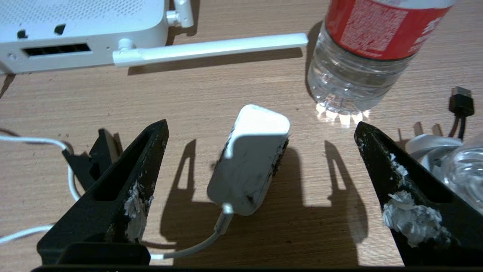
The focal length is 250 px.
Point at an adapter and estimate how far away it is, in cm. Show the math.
Location: (250, 162)
Opposite edges: (229, 204), (271, 110)
Size in the image = √((271 − 229)² + (204 − 110)²) = 103 px
Actual size ≈ 5.2 cm
Depth = focal length × actual size / size in the image = 250 × 5.2 / 103 = 12.6 cm
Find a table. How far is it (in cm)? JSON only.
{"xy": [211, 98], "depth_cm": 20.6}
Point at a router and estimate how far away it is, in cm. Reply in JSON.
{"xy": [75, 34], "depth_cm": 19.7}
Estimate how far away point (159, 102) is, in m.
0.204
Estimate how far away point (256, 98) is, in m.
0.206
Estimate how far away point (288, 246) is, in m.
0.149
